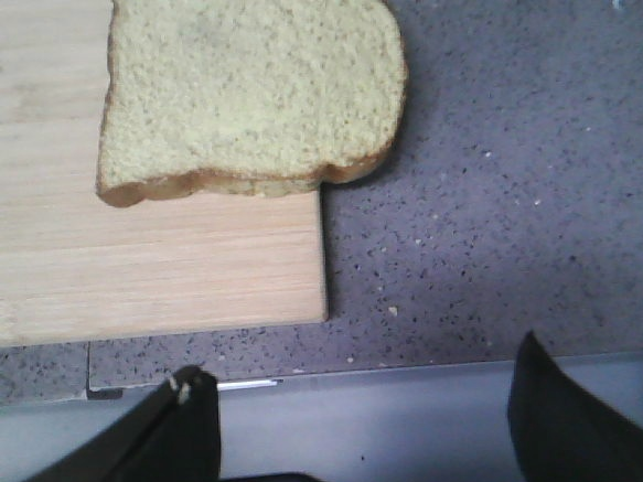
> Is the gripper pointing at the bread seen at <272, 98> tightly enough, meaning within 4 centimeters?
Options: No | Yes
No
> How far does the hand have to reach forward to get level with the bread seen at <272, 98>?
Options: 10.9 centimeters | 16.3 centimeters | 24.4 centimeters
16.3 centimeters
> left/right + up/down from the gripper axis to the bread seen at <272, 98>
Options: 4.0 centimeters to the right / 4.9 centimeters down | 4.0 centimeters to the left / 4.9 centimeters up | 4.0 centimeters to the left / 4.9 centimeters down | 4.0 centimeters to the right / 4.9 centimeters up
4.0 centimeters to the left / 4.9 centimeters up
